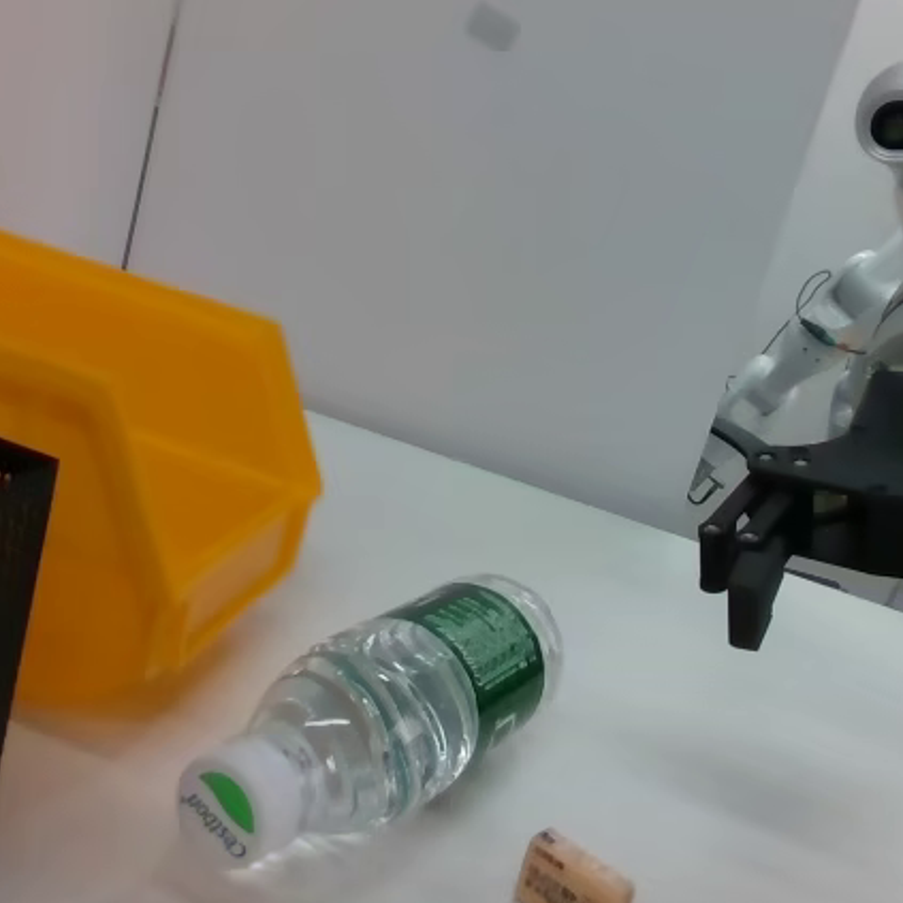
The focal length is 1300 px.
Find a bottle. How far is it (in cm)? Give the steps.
Location: (391, 735)
Opposite edges: (314, 648), (416, 813)
Size in pixels = √((416 - 314)² + (813 - 648)²) = 194 px
Actual size ≈ 6.1 cm
Depth = focal length · actual size / size in pixels = 1300 · 6.1 / 194 = 40.9 cm
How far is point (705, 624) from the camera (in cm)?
66.1
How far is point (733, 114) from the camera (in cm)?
76.6
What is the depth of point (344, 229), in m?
0.83
